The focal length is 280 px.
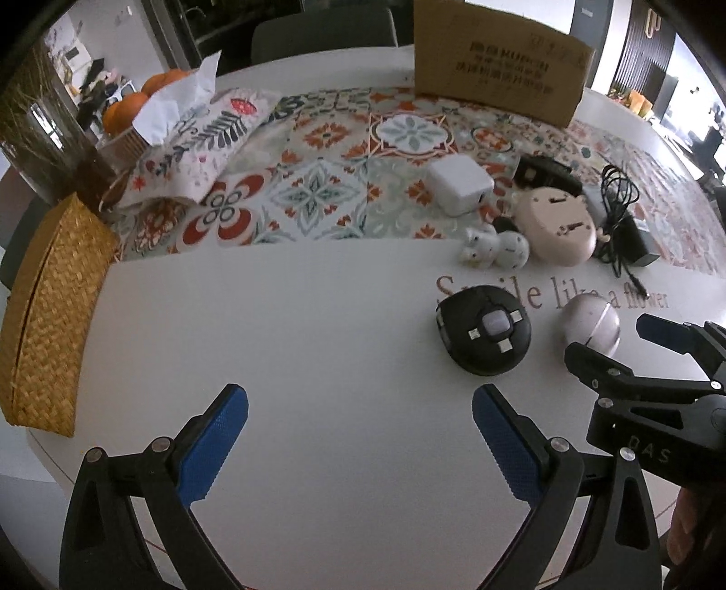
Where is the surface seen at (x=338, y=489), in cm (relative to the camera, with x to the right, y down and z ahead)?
(-1.3, 10.7, 14.0)

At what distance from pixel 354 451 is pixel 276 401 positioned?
58 millimetres

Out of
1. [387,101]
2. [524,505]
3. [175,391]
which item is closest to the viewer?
[524,505]

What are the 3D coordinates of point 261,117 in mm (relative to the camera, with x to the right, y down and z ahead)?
(-122, -238, 271)

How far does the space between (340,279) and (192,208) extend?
18.9 cm

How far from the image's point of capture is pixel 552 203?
0.537ft

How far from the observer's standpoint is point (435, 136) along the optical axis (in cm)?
25.0

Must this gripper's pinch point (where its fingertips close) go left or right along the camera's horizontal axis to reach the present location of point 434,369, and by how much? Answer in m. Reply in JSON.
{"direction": "right", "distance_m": 0.046}

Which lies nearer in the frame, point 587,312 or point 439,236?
point 587,312

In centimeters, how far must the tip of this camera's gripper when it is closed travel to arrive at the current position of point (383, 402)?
3.8

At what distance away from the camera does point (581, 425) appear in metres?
0.135

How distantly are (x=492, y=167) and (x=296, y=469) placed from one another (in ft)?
0.983

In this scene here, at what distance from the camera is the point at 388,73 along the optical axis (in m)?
0.335

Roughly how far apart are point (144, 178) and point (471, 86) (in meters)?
0.408

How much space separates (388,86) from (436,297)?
0.344 m

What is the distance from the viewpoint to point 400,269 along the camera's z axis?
0.190m

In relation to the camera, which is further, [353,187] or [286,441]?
[353,187]

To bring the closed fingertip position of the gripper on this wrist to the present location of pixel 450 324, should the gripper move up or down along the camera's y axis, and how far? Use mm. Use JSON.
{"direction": "up", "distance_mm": 26}

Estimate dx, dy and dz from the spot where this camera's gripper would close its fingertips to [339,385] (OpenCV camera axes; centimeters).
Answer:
(-1.2, 1.1, 3.4)

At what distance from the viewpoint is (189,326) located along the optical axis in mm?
189

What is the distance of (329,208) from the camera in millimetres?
218

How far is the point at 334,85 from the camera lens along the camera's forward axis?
326 mm

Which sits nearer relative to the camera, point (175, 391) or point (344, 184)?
point (175, 391)

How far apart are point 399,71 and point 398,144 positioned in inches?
9.87

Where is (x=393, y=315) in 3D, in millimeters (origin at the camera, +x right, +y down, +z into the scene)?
(21, 4, 178)

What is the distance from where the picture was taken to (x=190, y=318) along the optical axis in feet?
0.629

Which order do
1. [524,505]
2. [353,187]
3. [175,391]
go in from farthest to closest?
1. [353,187]
2. [175,391]
3. [524,505]
